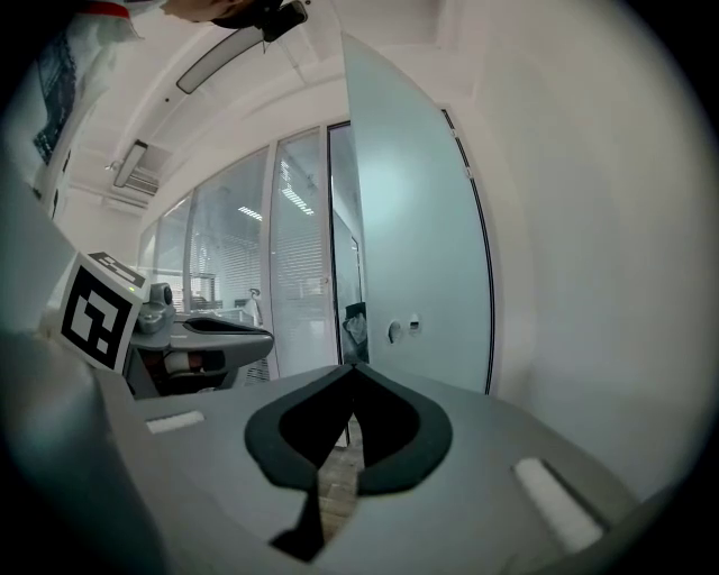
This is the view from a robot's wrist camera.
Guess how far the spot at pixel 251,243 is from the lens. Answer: 1013 millimeters
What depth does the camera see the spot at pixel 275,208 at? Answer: 990 millimeters
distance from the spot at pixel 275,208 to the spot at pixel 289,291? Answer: 551 millimeters
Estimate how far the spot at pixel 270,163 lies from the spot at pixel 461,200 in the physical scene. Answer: 1289 millimeters
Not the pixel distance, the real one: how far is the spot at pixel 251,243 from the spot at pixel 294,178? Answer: 520 millimeters
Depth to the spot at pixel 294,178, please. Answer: 971 millimeters
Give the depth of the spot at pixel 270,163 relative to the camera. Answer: 1011 millimeters
